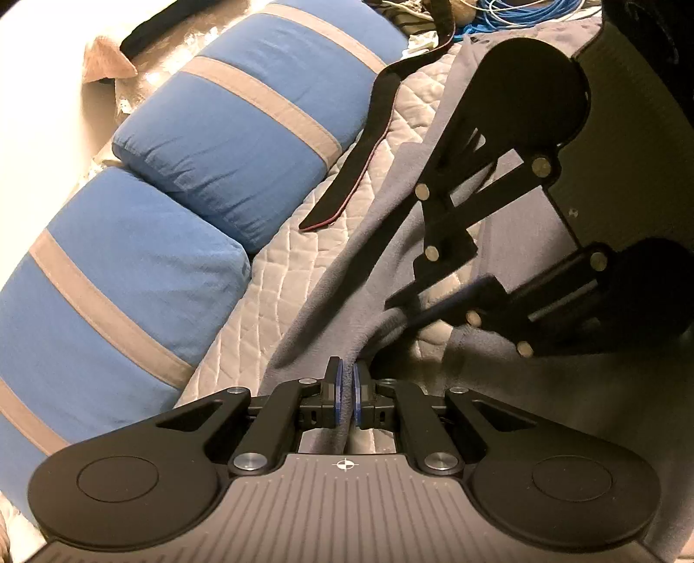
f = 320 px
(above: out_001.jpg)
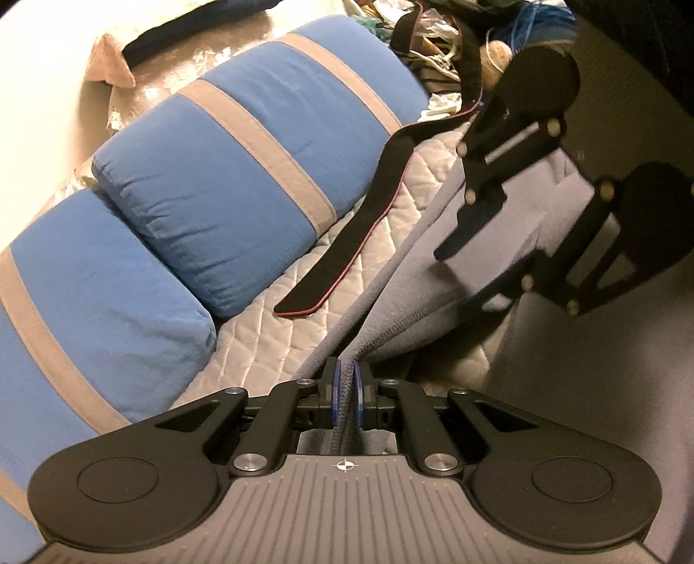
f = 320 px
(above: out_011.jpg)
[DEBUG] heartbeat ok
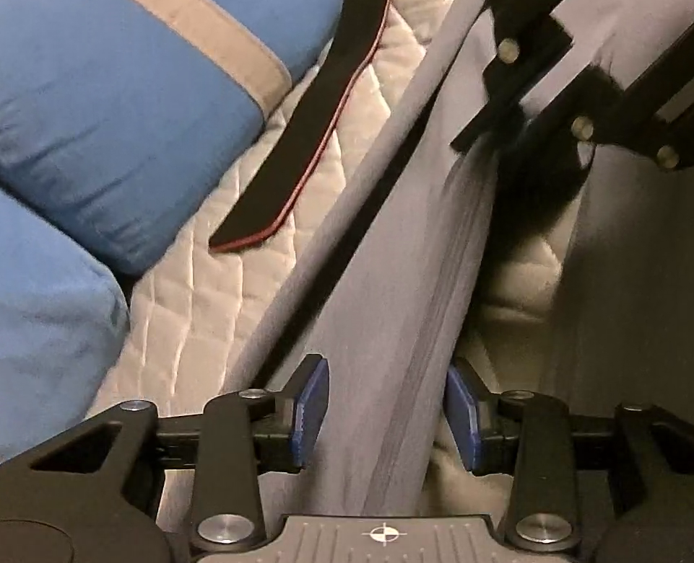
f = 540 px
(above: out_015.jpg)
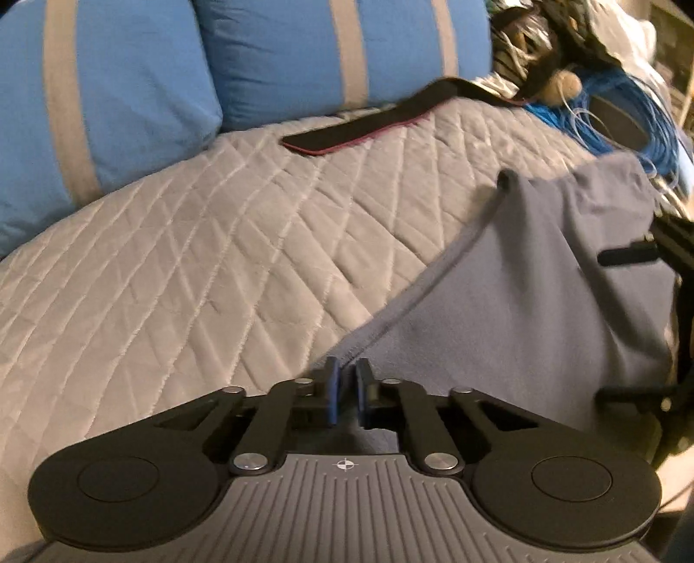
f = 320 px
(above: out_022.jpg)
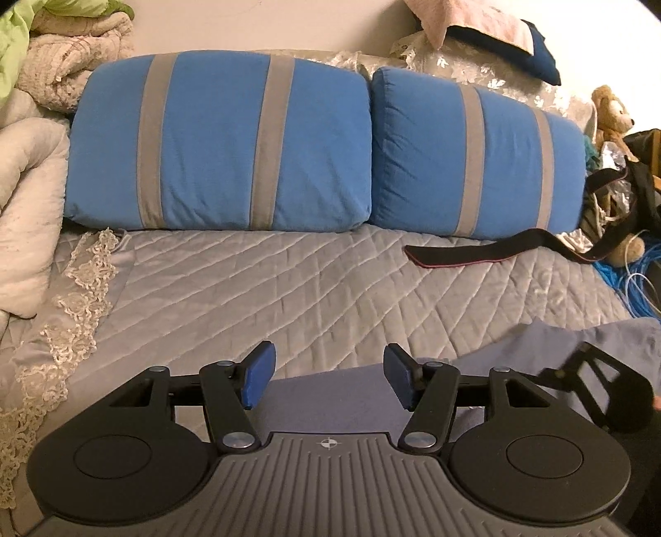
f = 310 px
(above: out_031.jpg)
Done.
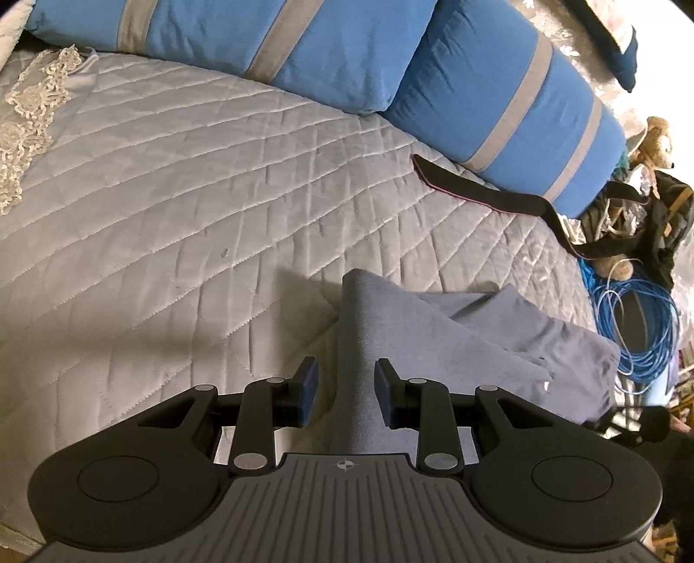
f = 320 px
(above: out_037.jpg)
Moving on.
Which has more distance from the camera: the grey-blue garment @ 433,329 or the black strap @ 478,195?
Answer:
The black strap.
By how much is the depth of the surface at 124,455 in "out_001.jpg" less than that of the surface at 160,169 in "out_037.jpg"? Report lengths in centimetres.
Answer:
20.1 centimetres.
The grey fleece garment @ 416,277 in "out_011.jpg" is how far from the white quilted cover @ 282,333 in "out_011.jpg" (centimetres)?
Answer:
Approx. 19.3 centimetres.
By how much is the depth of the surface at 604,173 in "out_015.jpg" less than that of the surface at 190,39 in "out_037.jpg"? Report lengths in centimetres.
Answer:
9.9 centimetres.
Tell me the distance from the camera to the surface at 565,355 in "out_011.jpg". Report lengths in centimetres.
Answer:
Approx. 15.5 centimetres.
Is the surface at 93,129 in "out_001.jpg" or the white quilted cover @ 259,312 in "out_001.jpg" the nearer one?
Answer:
The white quilted cover @ 259,312 in "out_001.jpg".
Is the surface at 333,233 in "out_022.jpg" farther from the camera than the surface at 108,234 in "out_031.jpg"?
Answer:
No.
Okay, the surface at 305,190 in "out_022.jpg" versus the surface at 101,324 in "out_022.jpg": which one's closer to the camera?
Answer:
The surface at 101,324 in "out_022.jpg".
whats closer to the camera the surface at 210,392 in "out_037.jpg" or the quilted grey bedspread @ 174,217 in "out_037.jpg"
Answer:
The surface at 210,392 in "out_037.jpg".
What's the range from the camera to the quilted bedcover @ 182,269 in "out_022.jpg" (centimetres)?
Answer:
Approx. 23.3 centimetres.
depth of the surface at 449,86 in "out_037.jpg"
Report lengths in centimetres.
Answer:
Approx. 41.9 centimetres.
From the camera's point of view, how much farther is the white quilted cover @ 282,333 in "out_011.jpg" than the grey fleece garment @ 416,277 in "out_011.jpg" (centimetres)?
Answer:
Approx. 15.1 centimetres.
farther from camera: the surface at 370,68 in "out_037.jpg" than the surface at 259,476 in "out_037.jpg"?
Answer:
Yes.
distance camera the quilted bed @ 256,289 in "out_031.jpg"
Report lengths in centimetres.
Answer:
Approx. 42.2 centimetres.
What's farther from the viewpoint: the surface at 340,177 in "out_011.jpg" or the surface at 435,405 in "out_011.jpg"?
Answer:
The surface at 340,177 in "out_011.jpg".
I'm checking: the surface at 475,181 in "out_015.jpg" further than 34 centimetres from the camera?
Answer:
No.
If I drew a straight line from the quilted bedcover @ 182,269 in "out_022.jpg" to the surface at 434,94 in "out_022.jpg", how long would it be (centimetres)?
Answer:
Approx. 46.4 centimetres.
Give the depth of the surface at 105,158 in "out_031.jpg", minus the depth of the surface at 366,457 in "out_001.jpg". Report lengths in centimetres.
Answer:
33.3 centimetres.
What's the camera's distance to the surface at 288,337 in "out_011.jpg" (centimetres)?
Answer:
Approx. 33.1 centimetres.
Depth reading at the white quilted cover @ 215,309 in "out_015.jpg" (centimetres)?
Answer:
Approx. 33.2 centimetres.
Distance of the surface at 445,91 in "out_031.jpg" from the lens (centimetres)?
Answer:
Approx. 49.7 centimetres.
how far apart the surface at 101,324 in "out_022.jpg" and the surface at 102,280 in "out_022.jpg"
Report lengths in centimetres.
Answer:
Approx. 5.4 centimetres.
